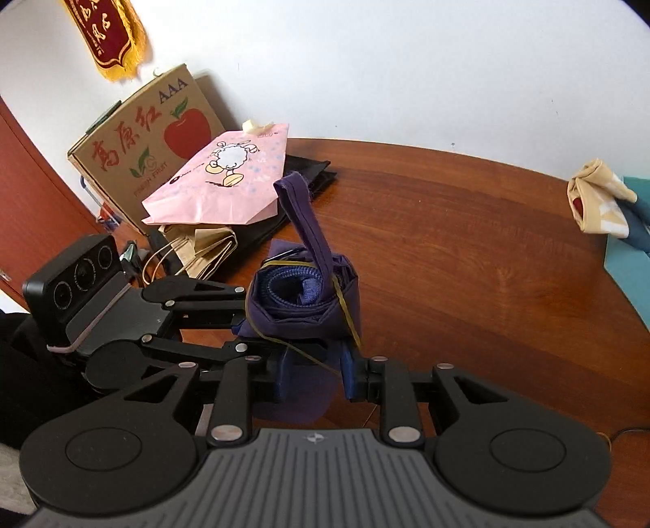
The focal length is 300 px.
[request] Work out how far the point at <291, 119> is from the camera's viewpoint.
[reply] 71.6 centimeters
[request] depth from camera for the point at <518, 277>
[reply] 33.3 centimeters
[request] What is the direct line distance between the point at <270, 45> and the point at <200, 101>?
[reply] 30.1 centimeters
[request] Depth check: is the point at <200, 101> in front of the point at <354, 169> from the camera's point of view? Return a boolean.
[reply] false
